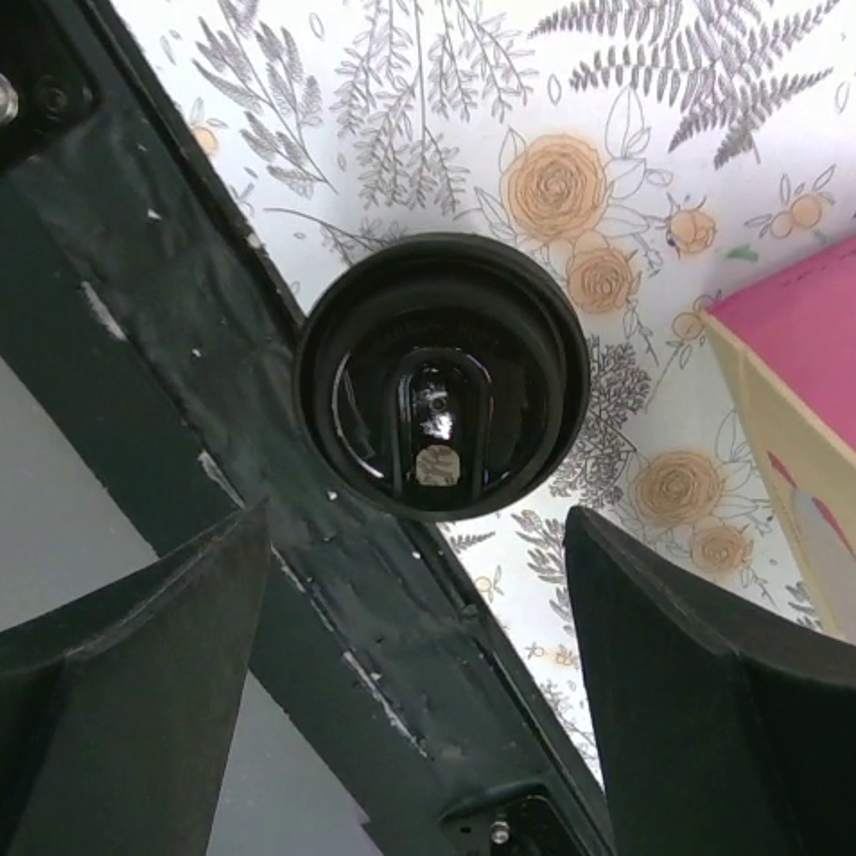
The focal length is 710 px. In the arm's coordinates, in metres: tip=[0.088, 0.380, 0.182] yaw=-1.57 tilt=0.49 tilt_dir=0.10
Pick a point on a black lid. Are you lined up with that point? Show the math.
Black lid: pixel (442, 375)
Where the gripper would land: (426, 427)
Offset right in the image ~ 0.004 m
Offset up in the image ~ 0.015 m
Image right, in the arm's axes = (cos(yaw), sin(yaw)) = (cos(-1.57), sin(-1.57)) = (0.001, -1.000)
Image up, in the arm's axes = (-sin(yaw), cos(yaw)) = (1.000, 0.001)
Move = offset right * image right + offset up * image up = 0.004 * (0.001, -1.000) + 0.015 * (1.000, 0.001) = (0.015, -0.004) m
Goal = tip + move = (0.088, 0.380) + (0.015, -0.004) = (0.103, 0.376) m
Distance to move = sqrt(0.015**2 + (-0.004)**2) = 0.016 m
Lined up (within 0.02 m)? 0.016 < 0.02, so yes
